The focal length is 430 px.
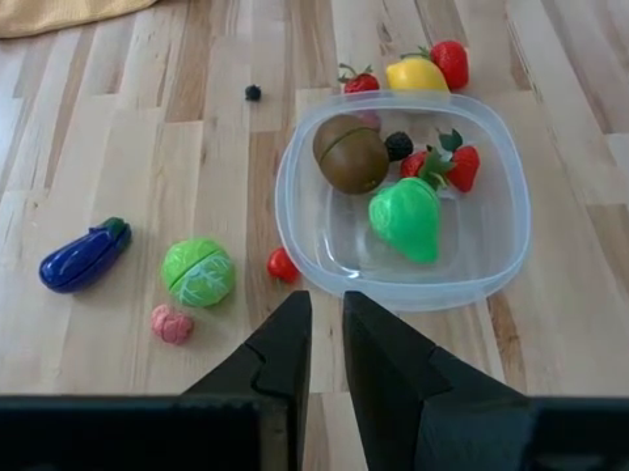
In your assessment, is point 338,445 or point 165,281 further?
point 165,281

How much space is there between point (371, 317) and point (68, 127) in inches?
16.14

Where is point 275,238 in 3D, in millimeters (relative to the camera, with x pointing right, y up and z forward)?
(-31, -3, 335)

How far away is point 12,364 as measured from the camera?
29.5 cm

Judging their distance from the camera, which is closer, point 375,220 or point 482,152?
point 375,220

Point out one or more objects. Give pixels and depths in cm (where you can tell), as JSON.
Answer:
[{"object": "small dark berry", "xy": [253, 93], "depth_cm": 39.6}, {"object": "clear tupperware", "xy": [489, 262]}, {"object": "lemon", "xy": [417, 75], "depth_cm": 37.2}, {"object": "brown kiwi", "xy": [350, 155], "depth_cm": 32.6}]

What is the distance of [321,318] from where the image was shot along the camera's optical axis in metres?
0.305

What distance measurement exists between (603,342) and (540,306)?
0.044 m

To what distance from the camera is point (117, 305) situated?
0.313 meters

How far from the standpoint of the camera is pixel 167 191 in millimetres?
357

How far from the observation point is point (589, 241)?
0.326 meters

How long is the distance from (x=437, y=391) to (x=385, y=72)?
39.6 centimetres

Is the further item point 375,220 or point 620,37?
point 620,37

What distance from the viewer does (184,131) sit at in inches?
15.19

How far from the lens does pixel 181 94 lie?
40.7cm

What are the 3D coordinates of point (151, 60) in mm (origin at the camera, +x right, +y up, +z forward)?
(-169, 181, 430)

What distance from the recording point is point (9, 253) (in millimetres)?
335

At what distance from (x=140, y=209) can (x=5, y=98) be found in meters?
0.216
